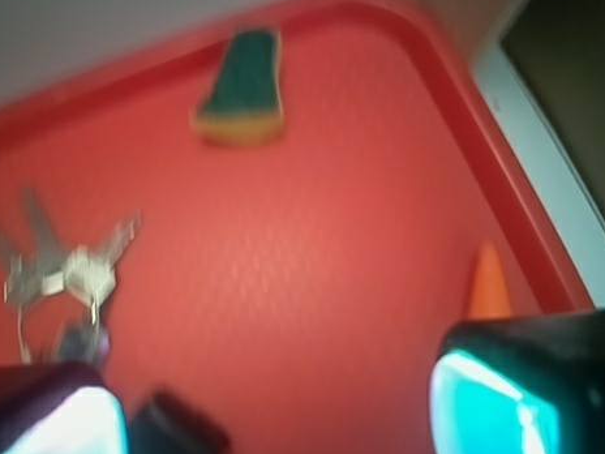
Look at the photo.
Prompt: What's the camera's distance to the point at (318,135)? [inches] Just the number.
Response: 9.1

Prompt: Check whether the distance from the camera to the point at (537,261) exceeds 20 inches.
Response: no

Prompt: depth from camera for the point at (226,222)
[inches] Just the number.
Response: 8.6

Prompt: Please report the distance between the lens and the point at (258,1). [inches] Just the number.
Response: 9.2

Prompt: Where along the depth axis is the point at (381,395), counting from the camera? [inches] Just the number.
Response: 7.9

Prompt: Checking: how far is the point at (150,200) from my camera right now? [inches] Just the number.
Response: 8.7

